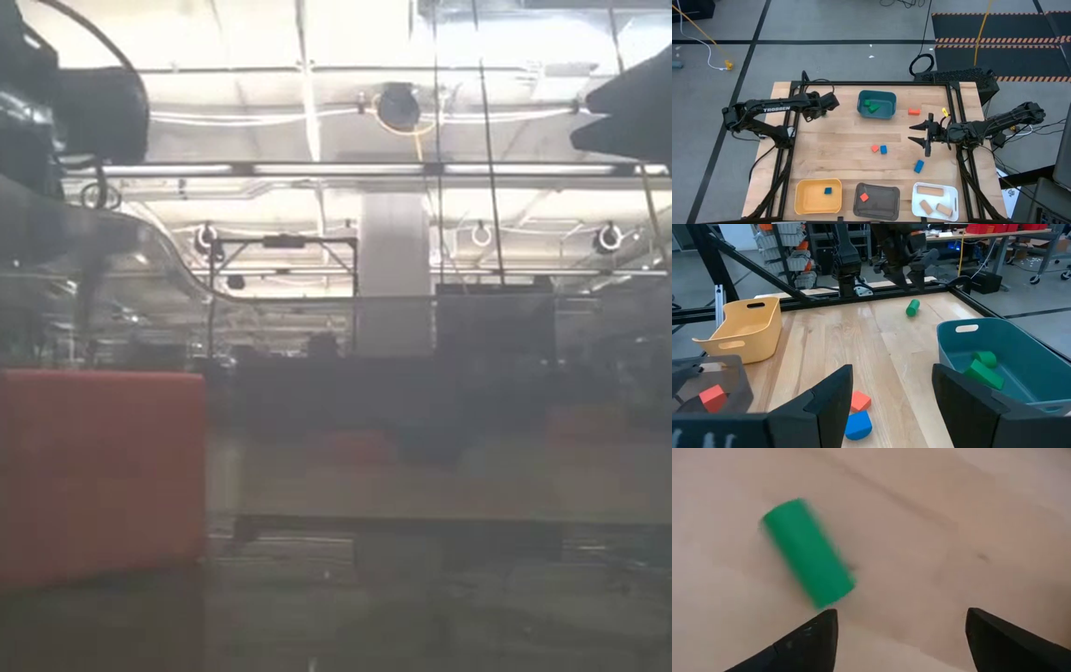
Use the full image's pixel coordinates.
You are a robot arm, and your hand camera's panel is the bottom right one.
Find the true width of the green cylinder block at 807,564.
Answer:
26 mm
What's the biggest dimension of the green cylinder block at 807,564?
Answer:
59 mm
